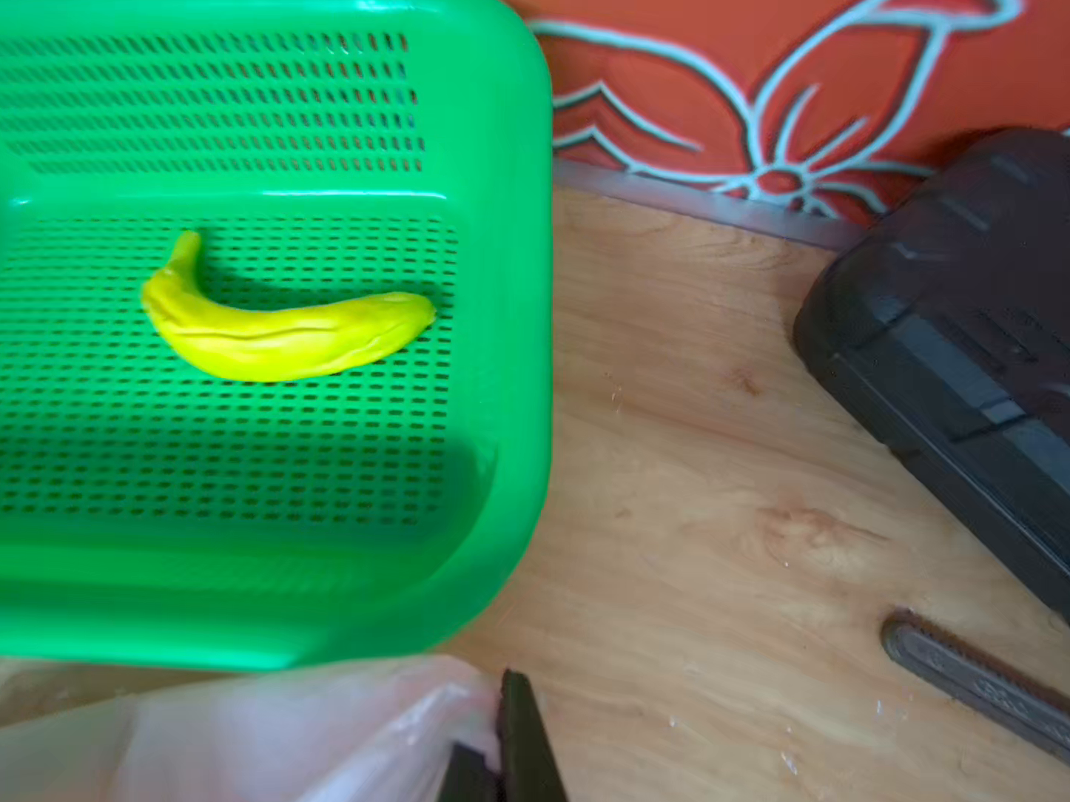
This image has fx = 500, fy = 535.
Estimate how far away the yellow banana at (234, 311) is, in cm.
25.5
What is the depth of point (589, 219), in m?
0.297
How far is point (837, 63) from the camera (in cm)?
23.6
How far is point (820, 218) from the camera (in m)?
0.305
